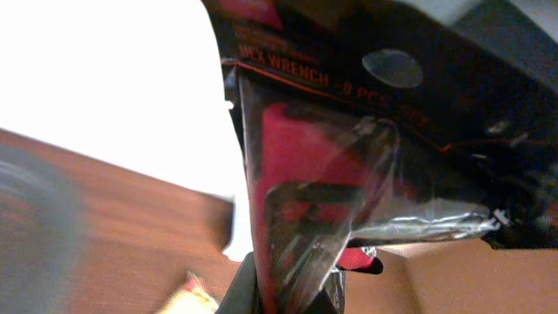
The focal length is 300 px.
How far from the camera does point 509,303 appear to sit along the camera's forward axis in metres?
0.861

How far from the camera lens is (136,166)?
613 mm

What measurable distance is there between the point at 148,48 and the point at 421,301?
3.795 ft

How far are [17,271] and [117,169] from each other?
0.224 meters

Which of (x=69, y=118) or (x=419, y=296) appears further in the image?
(x=419, y=296)

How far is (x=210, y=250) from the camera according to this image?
63.0 centimetres

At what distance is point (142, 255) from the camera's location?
1.747ft

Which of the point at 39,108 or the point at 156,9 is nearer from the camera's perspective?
the point at 156,9

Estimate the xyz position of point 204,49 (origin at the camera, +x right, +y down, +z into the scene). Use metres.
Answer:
(-0.103, -0.148, 0.413)

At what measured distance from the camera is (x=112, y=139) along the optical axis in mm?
547

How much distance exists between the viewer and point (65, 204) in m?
0.492

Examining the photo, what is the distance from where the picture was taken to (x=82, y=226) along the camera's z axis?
1.619 ft

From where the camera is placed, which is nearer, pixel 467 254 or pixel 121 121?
pixel 121 121

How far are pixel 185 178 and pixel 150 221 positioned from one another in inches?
4.85

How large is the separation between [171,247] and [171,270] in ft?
0.143

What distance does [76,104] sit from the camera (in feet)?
1.560

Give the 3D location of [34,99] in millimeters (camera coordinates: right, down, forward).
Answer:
(-380, -90, 459)
